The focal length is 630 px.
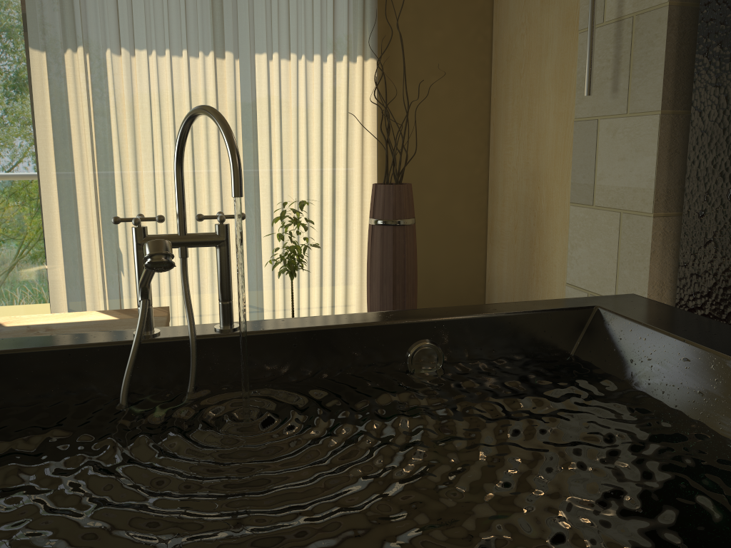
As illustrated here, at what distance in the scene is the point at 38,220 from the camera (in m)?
3.37

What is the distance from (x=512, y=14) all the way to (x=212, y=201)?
1.90 metres

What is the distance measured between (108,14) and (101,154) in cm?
68

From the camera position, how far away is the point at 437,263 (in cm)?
381

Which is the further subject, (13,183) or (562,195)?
(13,183)

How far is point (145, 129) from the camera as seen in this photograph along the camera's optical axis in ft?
10.6

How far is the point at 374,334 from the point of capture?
1400 millimetres

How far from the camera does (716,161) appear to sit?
1.72m

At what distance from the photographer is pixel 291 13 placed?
3.33 metres

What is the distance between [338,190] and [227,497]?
273cm

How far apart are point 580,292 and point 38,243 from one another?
2761 mm

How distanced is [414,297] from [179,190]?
182cm

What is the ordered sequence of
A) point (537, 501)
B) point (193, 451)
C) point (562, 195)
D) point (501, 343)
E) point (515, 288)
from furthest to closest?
point (515, 288)
point (562, 195)
point (501, 343)
point (193, 451)
point (537, 501)

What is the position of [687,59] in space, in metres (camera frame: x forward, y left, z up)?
(1.89, -0.96, 0.61)

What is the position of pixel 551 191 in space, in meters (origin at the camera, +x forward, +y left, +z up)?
(3.12, -0.92, 0.36)

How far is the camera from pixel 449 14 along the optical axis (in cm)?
357

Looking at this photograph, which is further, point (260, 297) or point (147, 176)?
point (260, 297)

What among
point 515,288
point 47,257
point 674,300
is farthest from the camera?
point 515,288

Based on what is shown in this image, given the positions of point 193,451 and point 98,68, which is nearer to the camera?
point 193,451

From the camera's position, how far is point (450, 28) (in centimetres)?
358

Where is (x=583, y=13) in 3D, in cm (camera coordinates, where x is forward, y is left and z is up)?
(224, -77, 89)

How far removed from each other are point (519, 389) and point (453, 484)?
437 mm

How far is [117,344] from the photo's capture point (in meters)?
1.27
